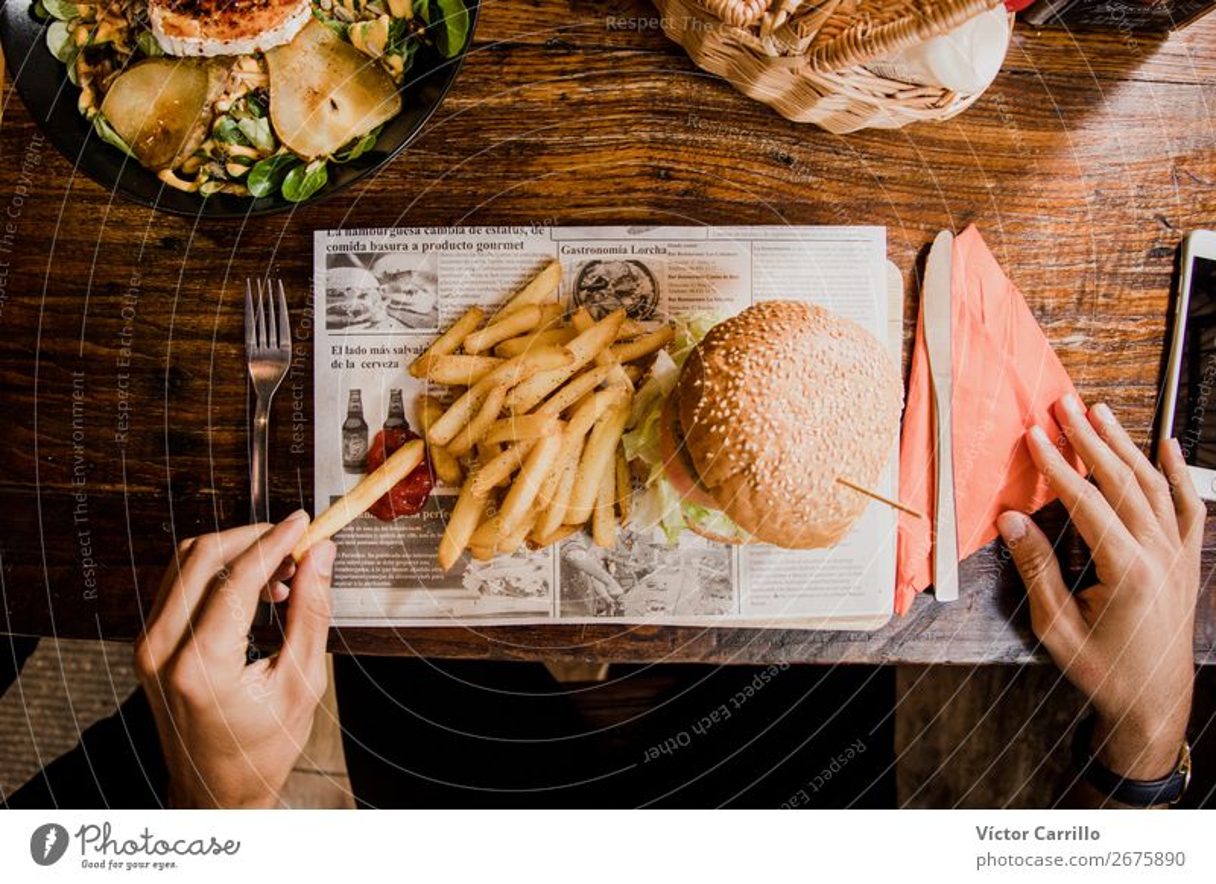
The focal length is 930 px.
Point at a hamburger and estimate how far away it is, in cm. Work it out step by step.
Location: (765, 429)
Edges: (640, 501), (893, 365)
Size in pixels = √((893 − 640)² + (501 − 365)²) = 287 px
Real size ≈ 14.1 cm
Depth = focal length × real size / size in pixels = 930 × 14.1 / 287 = 45.7 cm
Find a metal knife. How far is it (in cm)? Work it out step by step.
Location: (943, 413)
Edges: (940, 234), (946, 599)
Size in pixels = √((946 − 940)² + (599 − 234)²) = 365 px
Real size ≈ 21.0 cm
Depth = focal length × real size / size in pixels = 930 × 21.0 / 365 = 53.5 cm
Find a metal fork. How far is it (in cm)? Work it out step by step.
Location: (263, 377)
Edges: (260, 520), (269, 280)
Size in pixels = √((269 − 260)² + (520 − 280)²) = 240 px
Real size ≈ 13.7 cm
Depth = focal length × real size / size in pixels = 930 × 13.7 / 240 = 53.1 cm
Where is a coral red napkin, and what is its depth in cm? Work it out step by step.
Location: (981, 415)
Edges: (902, 612), (978, 233)
Size in pixels = √((978 − 902)² + (612 − 233)²) = 387 px
Real size ≈ 22.6 cm
Depth = focal length × real size / size in pixels = 930 × 22.6 / 387 = 54.3 cm
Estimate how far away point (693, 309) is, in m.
0.544
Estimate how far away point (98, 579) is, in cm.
53.6
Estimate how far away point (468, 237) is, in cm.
54.1
